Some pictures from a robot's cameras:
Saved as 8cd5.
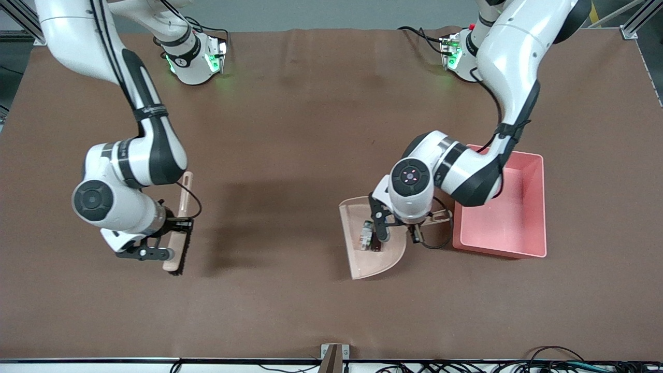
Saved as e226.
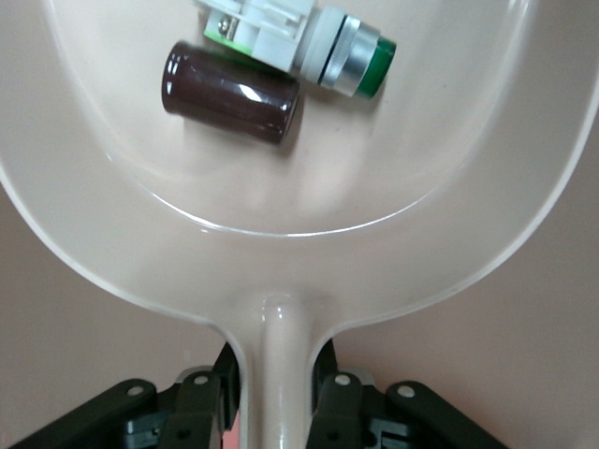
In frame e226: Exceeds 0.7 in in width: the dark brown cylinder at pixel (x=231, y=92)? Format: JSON {"answer": true}
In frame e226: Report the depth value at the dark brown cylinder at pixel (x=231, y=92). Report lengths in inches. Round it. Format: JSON {"answer_in": 7}
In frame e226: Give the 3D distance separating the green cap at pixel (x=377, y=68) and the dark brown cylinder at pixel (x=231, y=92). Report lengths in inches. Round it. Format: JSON {"answer_in": 3}
